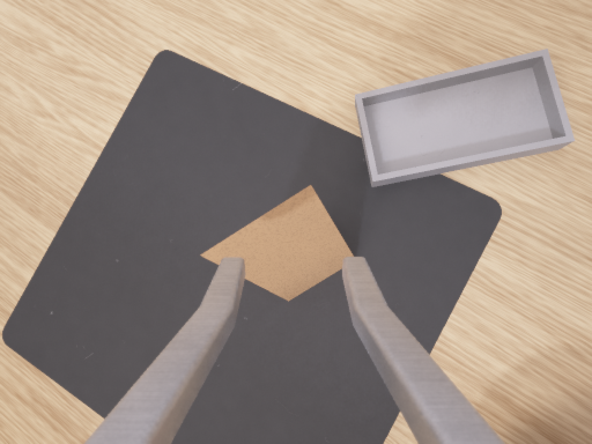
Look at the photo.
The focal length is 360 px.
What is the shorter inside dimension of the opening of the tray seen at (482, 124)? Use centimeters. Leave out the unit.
5.6
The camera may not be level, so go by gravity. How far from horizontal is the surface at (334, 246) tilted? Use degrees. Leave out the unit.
73
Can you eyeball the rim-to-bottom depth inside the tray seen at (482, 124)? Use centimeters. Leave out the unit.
1.4
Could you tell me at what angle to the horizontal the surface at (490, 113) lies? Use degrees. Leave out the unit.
0
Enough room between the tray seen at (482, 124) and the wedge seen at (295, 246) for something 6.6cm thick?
No
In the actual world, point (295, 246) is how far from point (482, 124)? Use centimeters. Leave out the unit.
16.4
